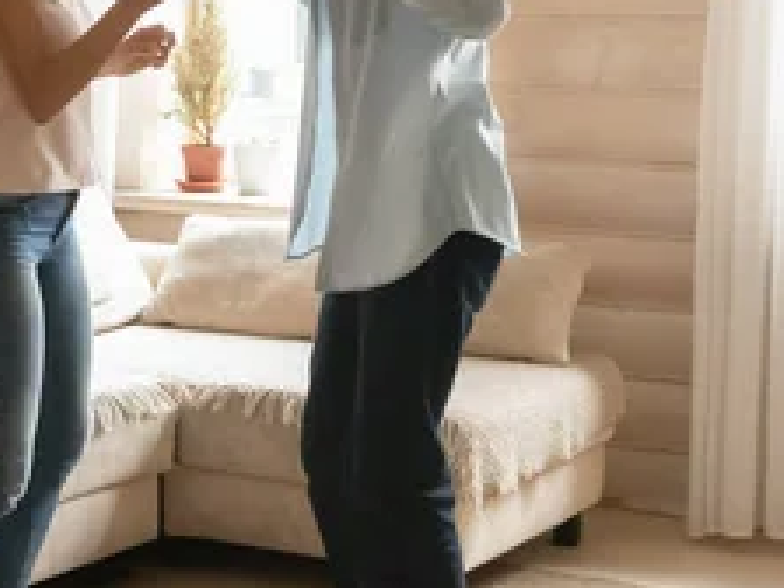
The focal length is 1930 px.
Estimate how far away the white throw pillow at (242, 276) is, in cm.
429.7
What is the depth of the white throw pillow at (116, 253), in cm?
437.5
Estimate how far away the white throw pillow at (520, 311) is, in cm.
403.1
